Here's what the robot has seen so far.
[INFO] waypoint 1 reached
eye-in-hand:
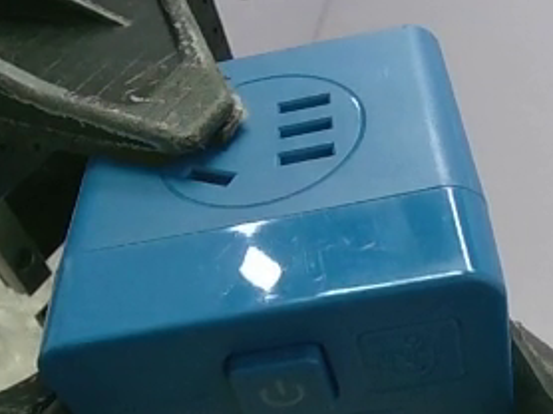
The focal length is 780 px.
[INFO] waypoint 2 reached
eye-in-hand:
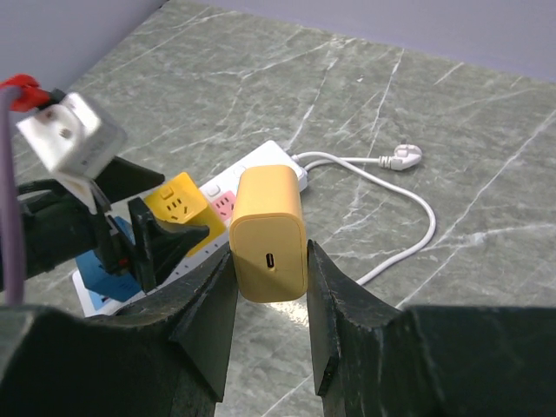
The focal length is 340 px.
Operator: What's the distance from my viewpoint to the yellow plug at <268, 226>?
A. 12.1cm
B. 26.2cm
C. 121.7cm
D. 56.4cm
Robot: A
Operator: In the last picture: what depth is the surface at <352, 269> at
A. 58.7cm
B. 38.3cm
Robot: B
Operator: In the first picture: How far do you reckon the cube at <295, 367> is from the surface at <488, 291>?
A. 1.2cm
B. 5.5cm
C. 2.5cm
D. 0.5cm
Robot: C
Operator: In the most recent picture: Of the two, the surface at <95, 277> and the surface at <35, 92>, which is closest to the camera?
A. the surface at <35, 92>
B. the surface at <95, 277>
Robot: A
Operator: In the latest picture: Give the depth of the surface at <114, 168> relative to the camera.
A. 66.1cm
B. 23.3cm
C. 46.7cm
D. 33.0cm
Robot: D
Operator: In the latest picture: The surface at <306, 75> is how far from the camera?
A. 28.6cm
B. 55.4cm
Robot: B
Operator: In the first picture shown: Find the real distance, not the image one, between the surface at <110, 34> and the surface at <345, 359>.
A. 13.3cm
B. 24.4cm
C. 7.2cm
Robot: C
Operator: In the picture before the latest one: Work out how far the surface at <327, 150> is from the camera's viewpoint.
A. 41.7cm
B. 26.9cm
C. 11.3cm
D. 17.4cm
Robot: C
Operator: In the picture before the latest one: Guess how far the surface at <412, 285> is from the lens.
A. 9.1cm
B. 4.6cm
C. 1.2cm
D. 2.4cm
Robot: A
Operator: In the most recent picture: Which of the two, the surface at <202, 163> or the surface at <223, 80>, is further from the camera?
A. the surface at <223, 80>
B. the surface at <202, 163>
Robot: A
